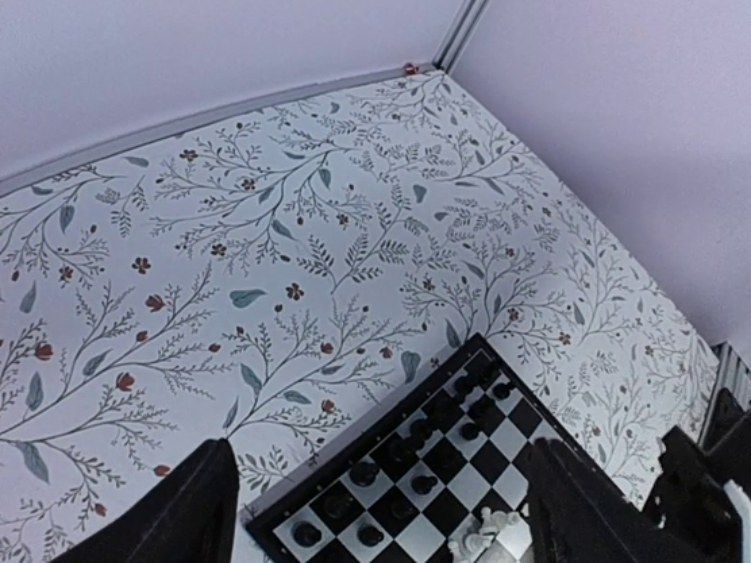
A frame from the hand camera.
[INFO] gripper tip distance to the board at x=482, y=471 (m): 0.309
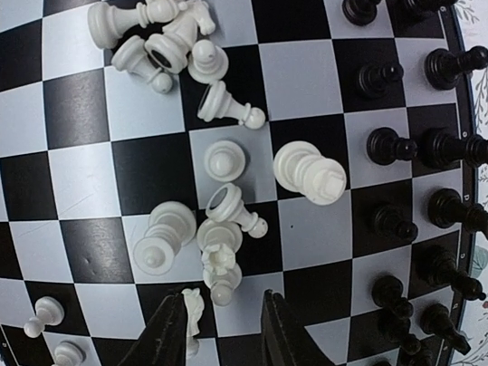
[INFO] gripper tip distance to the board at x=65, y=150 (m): 0.089
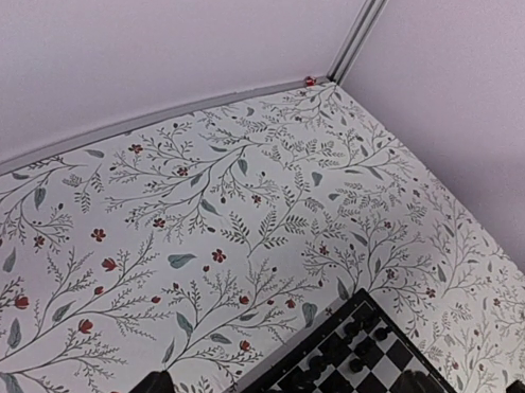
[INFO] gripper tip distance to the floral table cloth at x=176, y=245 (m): 0.332
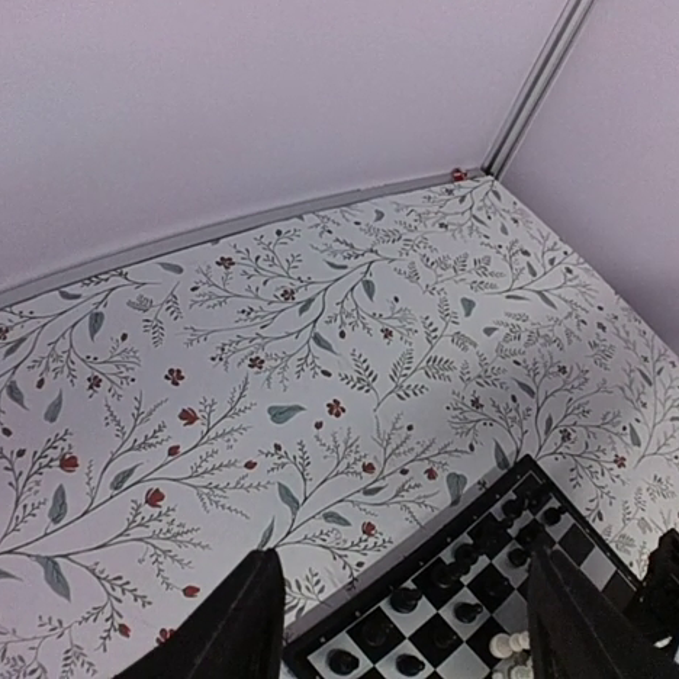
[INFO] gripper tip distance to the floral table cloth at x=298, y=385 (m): 0.344
